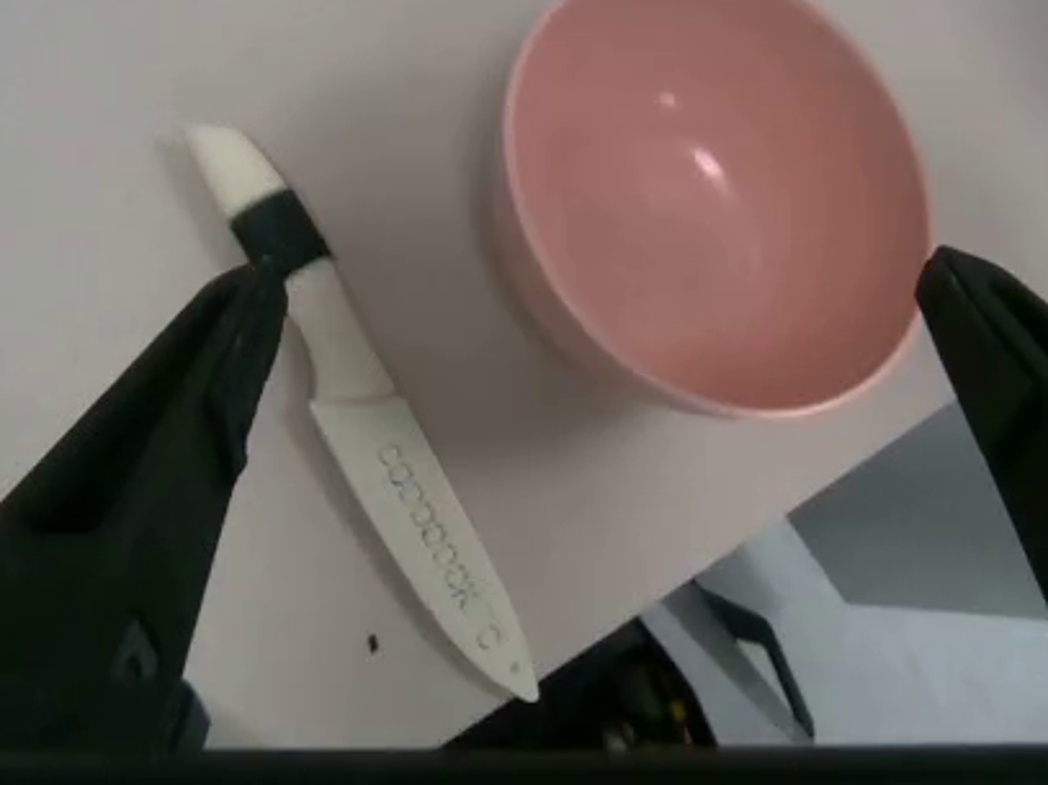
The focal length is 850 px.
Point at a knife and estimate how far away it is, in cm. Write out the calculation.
Pixel: (359, 410)
Edge pixels: (214, 128), (504, 688)
Apparent span = sqrt((504 - 214)^2 + (688 - 128)^2) = 631 px
Physical span ≈ 19.6 cm
Depth = focal length * physical span / apparent span = 850 * 19.6 / 631 = 26.4 cm
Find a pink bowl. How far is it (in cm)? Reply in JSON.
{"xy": [714, 204], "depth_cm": 31.5}
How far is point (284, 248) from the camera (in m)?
0.260
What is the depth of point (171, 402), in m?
0.098
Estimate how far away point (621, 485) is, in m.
0.294
